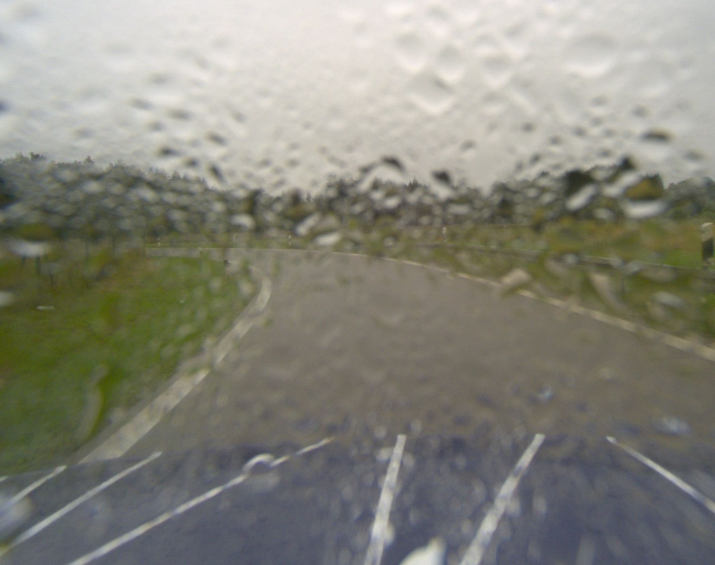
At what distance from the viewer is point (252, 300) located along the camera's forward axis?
10.8m

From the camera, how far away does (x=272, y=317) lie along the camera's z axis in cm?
843

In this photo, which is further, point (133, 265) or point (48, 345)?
point (133, 265)

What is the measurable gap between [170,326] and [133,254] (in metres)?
10.2

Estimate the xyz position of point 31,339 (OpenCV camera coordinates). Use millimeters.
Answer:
(-4900, 800, 7021)

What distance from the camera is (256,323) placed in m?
8.06

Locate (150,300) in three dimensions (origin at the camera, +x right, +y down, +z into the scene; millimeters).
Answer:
(-5014, 361, 10908)

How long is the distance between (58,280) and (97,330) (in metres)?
1.95

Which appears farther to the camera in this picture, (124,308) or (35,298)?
(124,308)

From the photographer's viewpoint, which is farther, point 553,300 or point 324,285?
point 324,285

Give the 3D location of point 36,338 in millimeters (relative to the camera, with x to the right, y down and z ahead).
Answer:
(-4858, 795, 7053)

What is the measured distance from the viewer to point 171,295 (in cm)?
1224

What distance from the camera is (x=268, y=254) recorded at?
27943mm

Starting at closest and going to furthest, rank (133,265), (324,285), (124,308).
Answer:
(124,308) < (324,285) < (133,265)

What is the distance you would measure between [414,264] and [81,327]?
1029 centimetres

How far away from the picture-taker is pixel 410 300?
8998 millimetres

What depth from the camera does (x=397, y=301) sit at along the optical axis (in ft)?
28.9

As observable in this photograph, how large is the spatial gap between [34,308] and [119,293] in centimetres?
332

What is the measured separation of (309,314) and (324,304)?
1097 mm

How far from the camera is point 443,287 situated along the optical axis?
33.0 ft

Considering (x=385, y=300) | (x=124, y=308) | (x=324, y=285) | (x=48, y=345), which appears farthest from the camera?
(x=324, y=285)

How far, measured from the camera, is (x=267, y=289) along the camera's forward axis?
12.6 meters

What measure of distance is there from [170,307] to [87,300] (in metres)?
1.61
